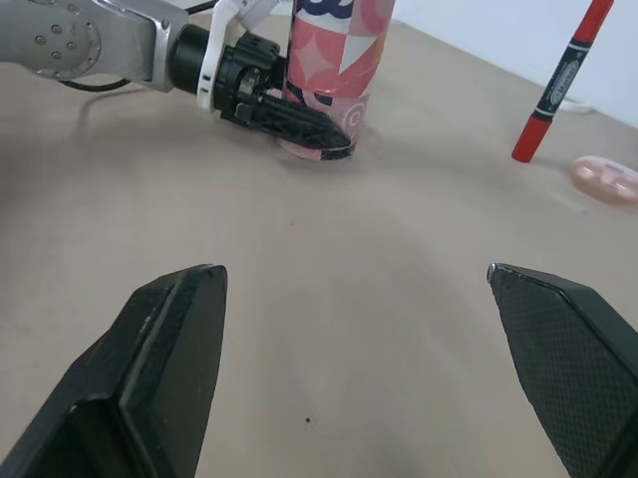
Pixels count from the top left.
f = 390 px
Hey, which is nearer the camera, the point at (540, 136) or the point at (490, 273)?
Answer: The point at (490, 273).
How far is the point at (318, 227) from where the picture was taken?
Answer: 247 mm.
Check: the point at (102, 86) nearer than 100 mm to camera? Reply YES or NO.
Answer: NO.
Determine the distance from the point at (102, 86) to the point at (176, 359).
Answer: 361 mm.
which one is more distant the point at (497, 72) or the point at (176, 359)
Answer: The point at (497, 72).
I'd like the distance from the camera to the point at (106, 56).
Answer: 273 mm.
